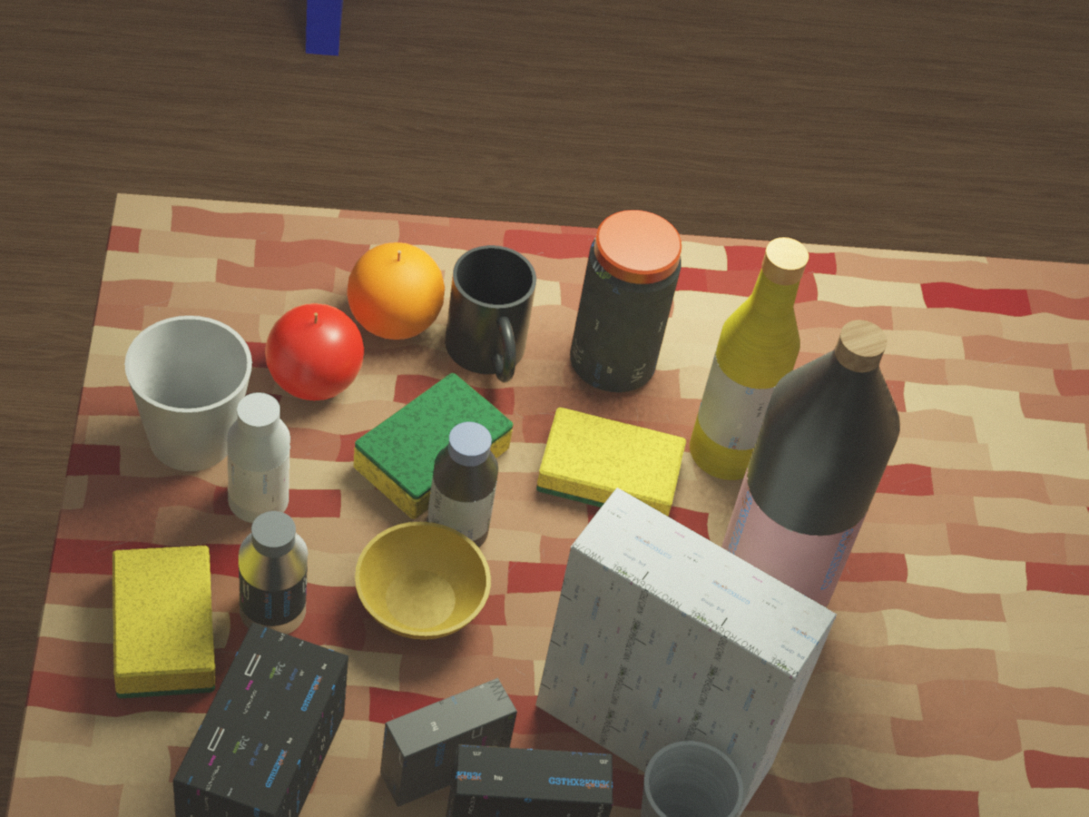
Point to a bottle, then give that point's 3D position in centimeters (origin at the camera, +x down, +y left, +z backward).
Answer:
[258, 458], at (3.6, 20.6, -141.0)

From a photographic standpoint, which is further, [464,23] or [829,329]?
[464,23]

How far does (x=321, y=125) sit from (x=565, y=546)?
127.8cm

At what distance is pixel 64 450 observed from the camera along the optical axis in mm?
2253

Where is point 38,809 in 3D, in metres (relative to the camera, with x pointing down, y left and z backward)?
(0.268, 0.338, -1.309)

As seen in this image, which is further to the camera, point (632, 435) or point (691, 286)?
point (691, 286)

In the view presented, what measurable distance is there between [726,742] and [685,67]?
5.429 ft

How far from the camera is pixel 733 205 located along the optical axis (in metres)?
2.626

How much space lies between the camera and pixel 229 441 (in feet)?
4.652

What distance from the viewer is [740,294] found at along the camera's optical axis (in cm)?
167.3

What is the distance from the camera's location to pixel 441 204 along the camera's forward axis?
100.98 inches

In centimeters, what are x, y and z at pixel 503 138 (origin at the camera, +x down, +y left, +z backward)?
(-36.6, 5.6, -265.5)

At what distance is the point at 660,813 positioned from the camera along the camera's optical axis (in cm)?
125.9

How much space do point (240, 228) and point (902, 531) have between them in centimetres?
60.3

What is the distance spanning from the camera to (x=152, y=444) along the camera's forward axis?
1.484 m

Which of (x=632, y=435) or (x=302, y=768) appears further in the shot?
(x=632, y=435)

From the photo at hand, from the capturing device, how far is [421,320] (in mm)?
1561

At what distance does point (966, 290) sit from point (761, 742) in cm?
58.8
